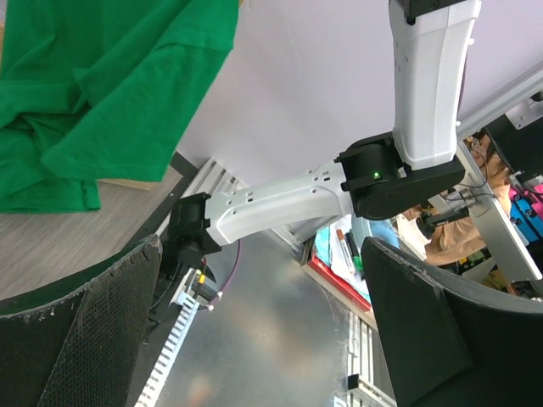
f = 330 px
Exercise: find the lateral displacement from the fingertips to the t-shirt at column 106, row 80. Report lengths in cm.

16.9 cm left to line up with the t-shirt at column 106, row 80.

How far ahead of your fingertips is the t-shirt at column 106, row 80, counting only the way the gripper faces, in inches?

I'd say 9.5 in.

